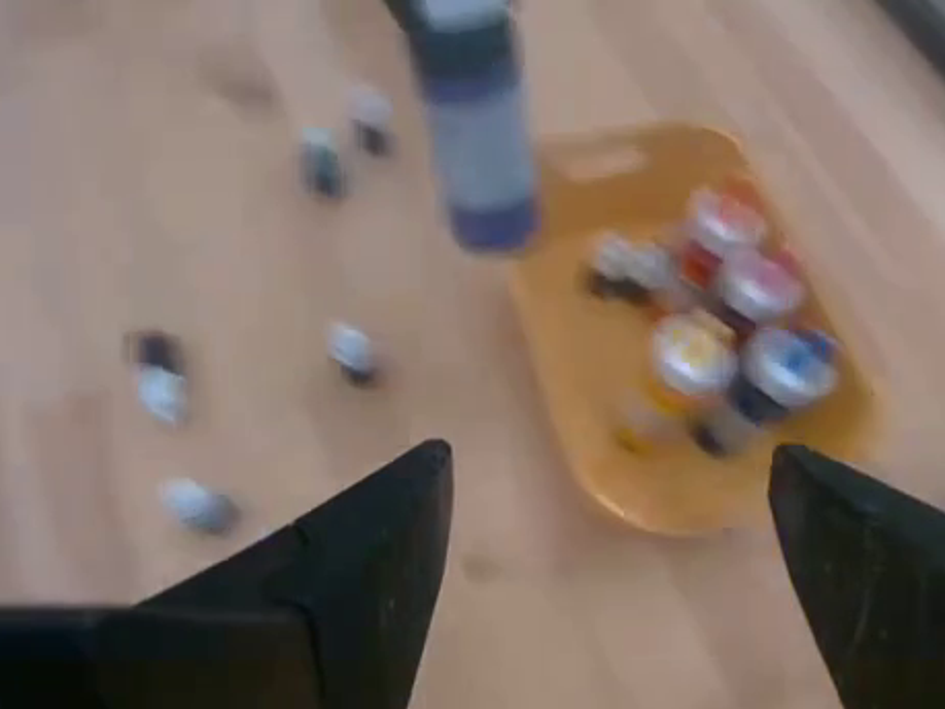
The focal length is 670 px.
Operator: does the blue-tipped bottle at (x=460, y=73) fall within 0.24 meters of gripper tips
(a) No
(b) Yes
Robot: (b) Yes
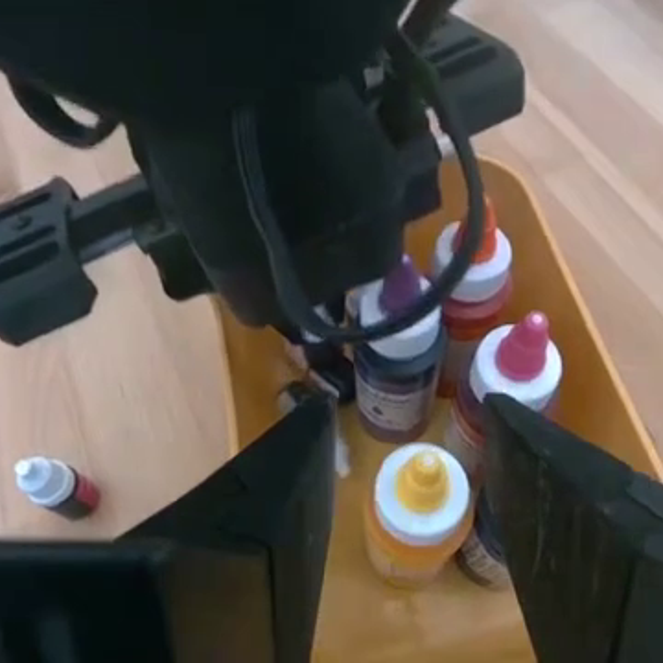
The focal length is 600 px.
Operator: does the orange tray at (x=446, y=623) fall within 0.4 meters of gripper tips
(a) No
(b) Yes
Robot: (b) Yes
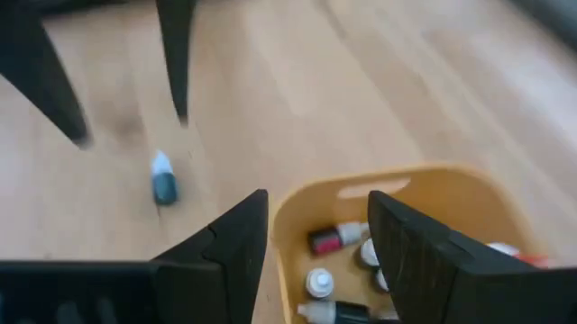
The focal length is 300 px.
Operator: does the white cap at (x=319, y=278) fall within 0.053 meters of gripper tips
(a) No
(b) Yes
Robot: (a) No
